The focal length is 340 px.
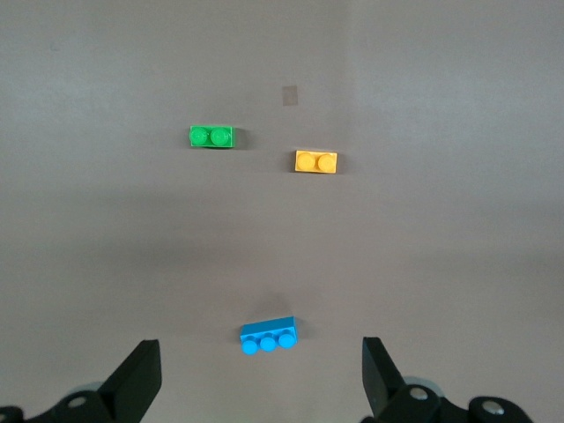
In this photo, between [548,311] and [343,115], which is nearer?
[343,115]

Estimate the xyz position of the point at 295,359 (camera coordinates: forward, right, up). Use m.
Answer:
(0.633, 0.020, -0.267)

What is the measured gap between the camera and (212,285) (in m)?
0.605

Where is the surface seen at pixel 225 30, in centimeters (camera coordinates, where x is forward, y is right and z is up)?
(52.1, -9.1, 28.4)

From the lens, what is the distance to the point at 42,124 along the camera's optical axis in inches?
21.70

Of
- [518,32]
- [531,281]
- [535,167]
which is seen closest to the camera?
[518,32]

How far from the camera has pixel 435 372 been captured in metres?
0.635

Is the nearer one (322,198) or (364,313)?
(322,198)

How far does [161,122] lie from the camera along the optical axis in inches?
21.63

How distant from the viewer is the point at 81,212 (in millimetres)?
580

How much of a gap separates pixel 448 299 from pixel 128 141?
612 mm

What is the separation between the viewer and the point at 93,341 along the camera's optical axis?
0.629m

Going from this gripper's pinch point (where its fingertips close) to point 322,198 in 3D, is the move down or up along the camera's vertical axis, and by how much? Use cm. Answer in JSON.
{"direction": "up", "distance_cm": 9.0}

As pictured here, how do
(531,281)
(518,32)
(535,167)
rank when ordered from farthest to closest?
(531,281), (535,167), (518,32)

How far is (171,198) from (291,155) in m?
0.214

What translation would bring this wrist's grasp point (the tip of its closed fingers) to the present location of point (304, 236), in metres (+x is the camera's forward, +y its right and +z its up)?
(0.421, 0.044, 0.026)

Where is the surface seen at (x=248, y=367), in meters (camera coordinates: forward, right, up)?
(0.638, -0.069, -0.286)

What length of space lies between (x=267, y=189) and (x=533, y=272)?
0.487 metres

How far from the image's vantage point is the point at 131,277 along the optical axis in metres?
0.603

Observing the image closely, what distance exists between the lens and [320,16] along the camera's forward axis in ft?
1.690

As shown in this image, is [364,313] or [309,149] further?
[364,313]

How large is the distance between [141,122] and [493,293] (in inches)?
26.40

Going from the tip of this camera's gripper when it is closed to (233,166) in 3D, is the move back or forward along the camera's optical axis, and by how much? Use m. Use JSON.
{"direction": "forward", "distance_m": 0.399}

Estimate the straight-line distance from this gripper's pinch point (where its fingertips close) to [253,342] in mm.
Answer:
442

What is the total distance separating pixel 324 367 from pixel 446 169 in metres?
0.415

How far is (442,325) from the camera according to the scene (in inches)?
24.24

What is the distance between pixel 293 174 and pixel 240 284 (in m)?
0.215
